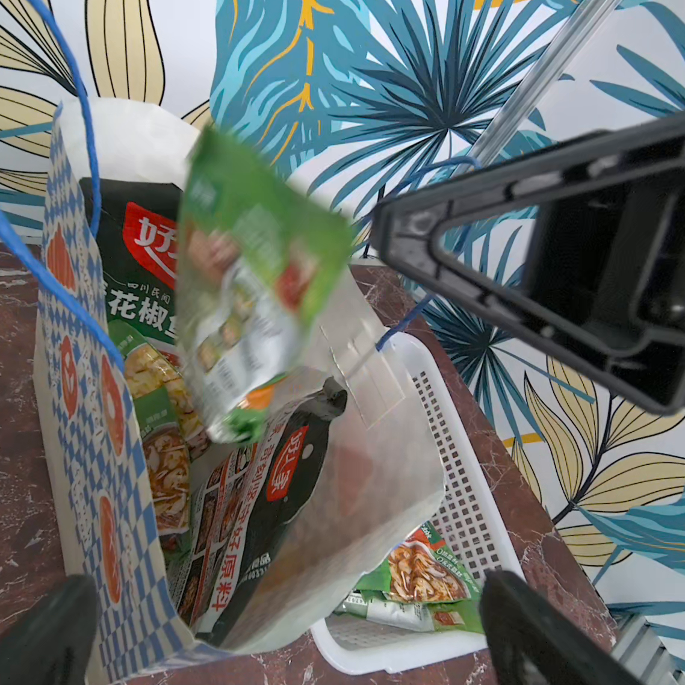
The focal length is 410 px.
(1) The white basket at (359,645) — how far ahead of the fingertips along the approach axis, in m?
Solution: 0.140 m
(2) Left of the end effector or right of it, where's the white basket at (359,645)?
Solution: Right
